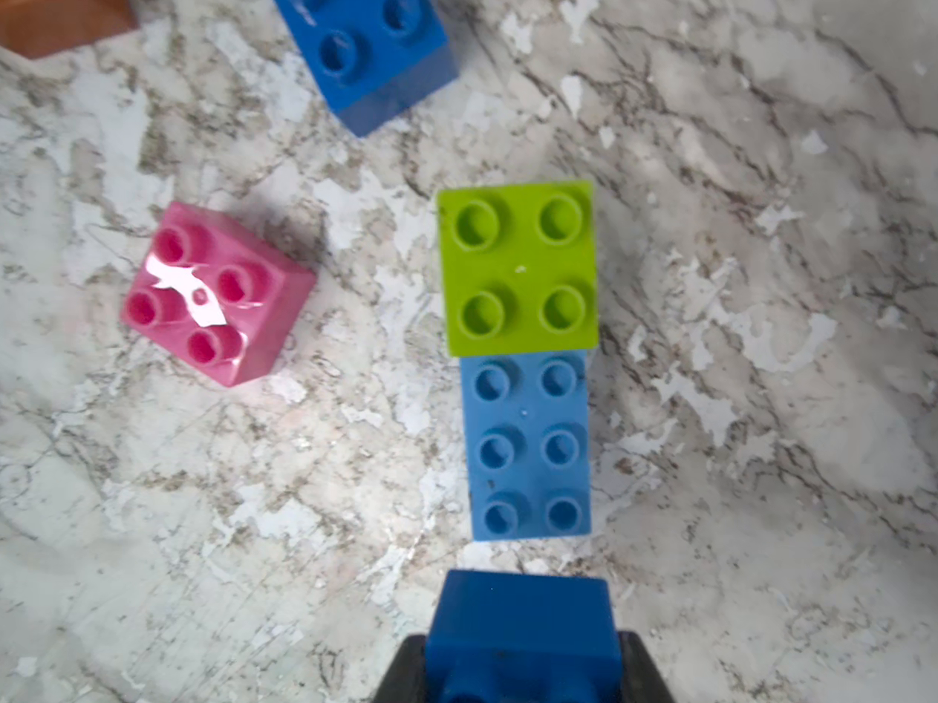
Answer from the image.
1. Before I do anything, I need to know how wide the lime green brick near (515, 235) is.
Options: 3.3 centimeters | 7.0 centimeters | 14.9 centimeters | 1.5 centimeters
3.3 centimeters
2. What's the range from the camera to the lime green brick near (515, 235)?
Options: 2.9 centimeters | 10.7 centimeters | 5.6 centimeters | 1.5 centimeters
10.7 centimeters
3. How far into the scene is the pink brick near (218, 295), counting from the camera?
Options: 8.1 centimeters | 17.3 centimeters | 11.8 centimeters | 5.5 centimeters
11.8 centimeters
